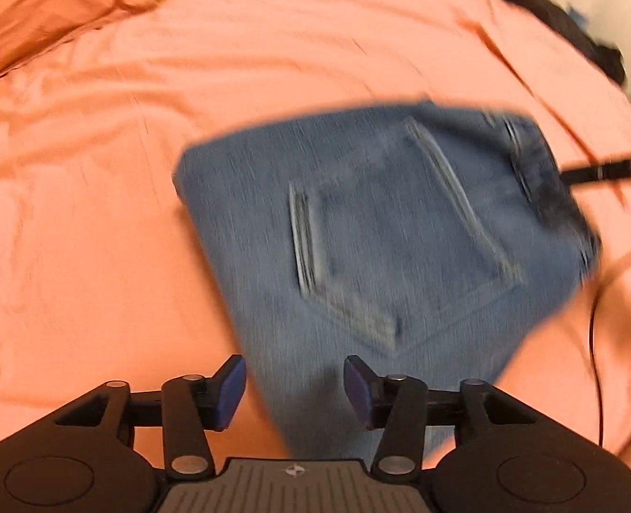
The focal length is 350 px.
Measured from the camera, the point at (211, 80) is 13.6 inches away.
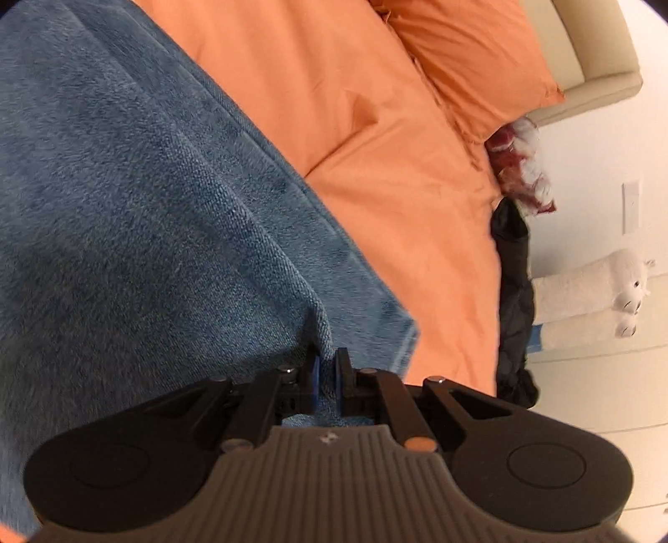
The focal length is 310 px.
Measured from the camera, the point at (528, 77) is 16.3 inches away.
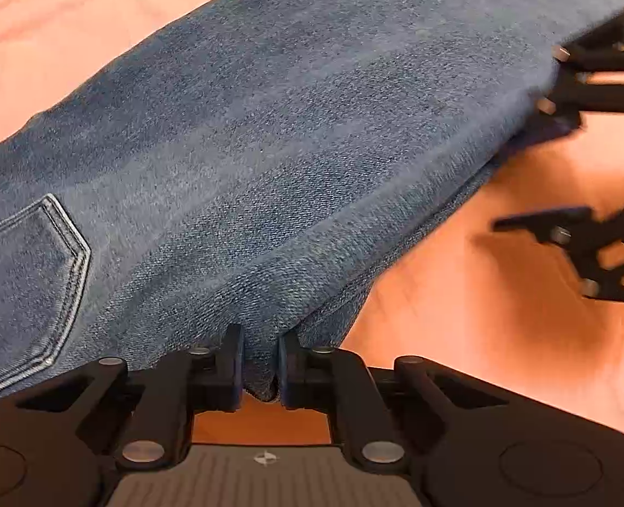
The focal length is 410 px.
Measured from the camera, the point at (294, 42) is 9.8 inches away.
